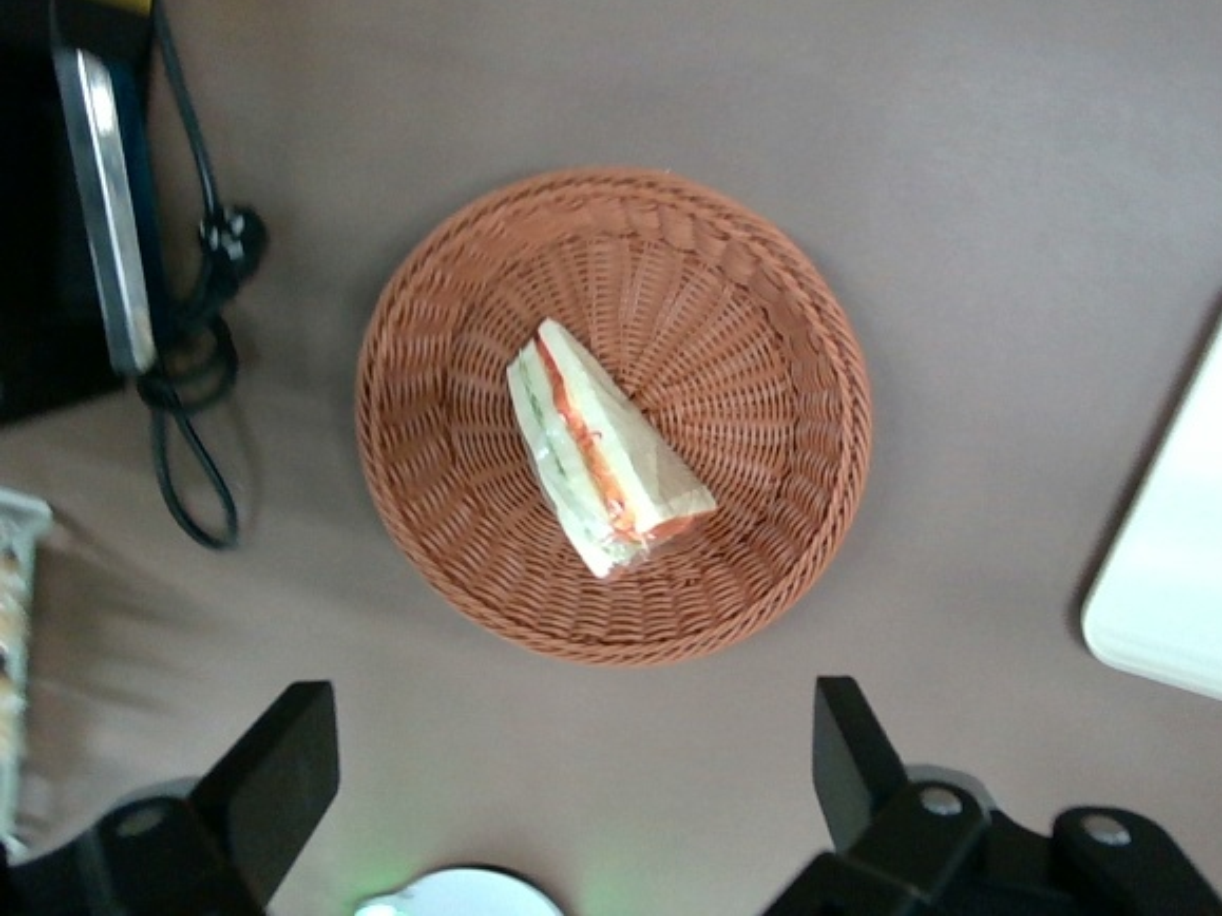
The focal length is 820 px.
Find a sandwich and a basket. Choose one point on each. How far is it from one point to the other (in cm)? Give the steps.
Sandwich: at (606, 452), depth ≈ 41.9 cm
Basket: at (454, 285), depth ≈ 46.8 cm
Difference across the image ≈ 13.1 cm
Depth difference = 46.8 - 41.9 = 4.9 cm
Distance = sqrt(difference across the image^2 + depth difference^2) = sqrt(13.1^2 + 4.9^2) = 14.0 cm
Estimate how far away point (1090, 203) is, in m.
0.464
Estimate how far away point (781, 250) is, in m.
0.430
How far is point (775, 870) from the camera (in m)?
0.607
